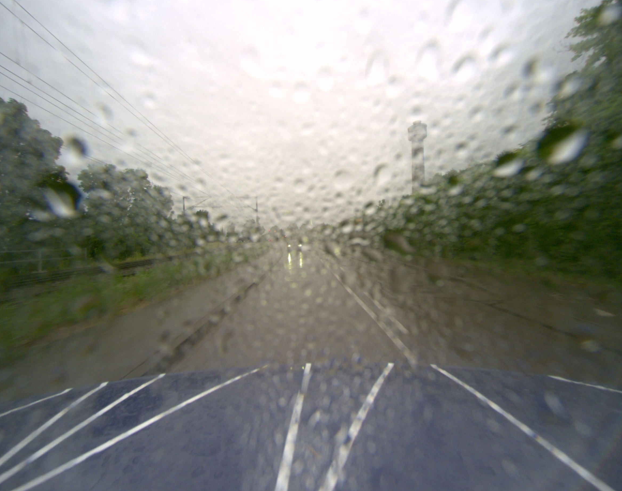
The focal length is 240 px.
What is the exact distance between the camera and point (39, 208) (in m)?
13.3

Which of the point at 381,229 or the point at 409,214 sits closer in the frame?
the point at 409,214

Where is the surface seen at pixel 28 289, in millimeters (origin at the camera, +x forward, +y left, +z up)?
(8023, 9362, -1447)

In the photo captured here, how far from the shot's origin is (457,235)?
10.9 metres

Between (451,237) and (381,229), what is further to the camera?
(381,229)

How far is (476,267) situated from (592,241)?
4263 millimetres

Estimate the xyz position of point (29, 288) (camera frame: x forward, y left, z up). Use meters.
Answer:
(8.04, 9.37, -1.42)

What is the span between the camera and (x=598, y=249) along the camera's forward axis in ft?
18.7

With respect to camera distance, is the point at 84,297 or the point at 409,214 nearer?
the point at 84,297

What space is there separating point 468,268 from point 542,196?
4.08m

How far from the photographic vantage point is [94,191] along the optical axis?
66.3 ft

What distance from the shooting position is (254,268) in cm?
1278

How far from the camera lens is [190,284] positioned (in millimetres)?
7849

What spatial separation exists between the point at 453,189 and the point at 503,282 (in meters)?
4.88

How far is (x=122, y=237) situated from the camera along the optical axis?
20444mm

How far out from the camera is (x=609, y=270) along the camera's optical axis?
5622 millimetres

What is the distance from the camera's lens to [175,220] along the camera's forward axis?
39.9m

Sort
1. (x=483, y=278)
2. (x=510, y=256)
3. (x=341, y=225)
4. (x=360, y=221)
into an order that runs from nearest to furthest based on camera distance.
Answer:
(x=510, y=256), (x=483, y=278), (x=360, y=221), (x=341, y=225)

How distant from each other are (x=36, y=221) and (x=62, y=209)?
1.55 m

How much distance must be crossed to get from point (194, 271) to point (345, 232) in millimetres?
34024

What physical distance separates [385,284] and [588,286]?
4.89 m

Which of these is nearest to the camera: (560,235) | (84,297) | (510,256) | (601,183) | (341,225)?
(84,297)

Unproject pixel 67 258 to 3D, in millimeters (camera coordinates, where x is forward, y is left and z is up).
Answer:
(15120, 15192, -815)
